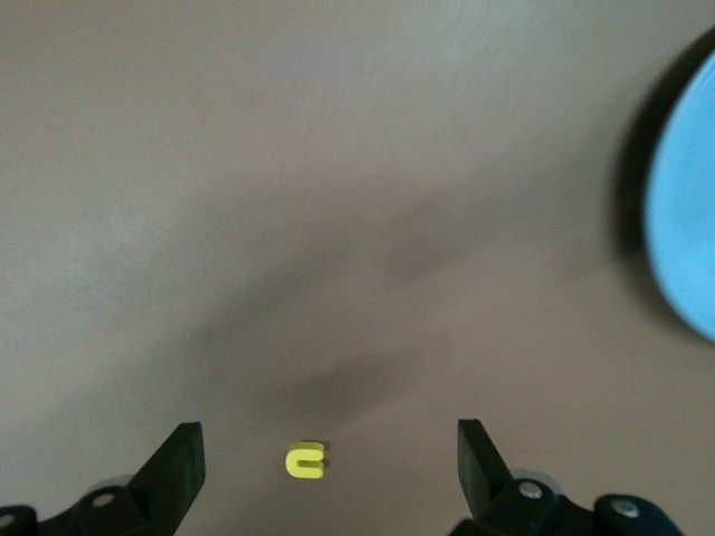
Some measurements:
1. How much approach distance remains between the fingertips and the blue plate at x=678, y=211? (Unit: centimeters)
7.8 centimeters
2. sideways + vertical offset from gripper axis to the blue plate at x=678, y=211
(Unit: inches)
7.3 inches to the right, 3.3 inches up
